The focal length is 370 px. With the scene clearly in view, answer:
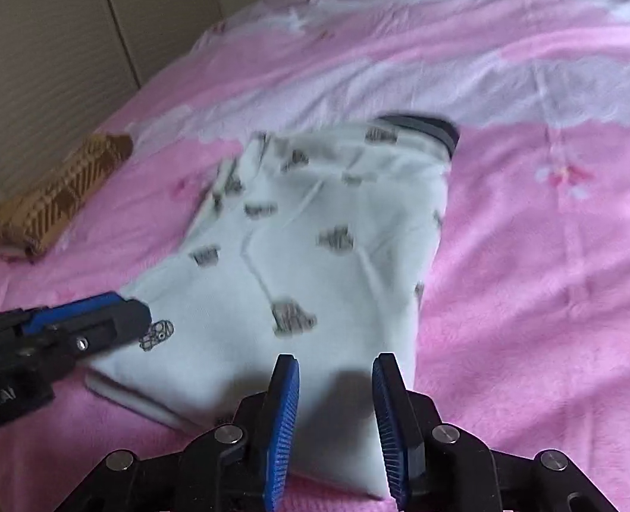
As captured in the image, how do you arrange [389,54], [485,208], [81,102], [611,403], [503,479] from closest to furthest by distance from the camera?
[503,479] → [611,403] → [485,208] → [389,54] → [81,102]

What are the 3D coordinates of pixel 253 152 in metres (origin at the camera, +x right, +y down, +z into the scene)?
(-0.051, -0.085, 0.289)

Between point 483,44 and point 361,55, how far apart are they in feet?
0.525

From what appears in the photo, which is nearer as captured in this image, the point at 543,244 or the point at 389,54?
the point at 543,244

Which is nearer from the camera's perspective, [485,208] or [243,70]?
[485,208]

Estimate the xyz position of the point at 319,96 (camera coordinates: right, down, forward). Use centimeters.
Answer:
(0.4, -18.1, 38.9)

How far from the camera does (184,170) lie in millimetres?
387

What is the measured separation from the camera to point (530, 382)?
0.122m

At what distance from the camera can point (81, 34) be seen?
44.15 inches

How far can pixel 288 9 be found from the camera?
2.358ft

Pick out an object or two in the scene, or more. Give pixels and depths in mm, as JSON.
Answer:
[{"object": "pink floral bedsheet", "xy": [597, 274], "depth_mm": 155}, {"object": "folded brown plaid cloth", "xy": [62, 196], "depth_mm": 414}]

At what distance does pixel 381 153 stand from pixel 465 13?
0.392 meters

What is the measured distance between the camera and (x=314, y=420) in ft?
0.417

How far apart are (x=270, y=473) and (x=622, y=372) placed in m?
0.145

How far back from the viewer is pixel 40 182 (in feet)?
1.486

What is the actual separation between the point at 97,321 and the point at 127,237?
0.197 m

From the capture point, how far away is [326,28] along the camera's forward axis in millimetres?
580

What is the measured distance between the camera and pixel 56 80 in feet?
3.505
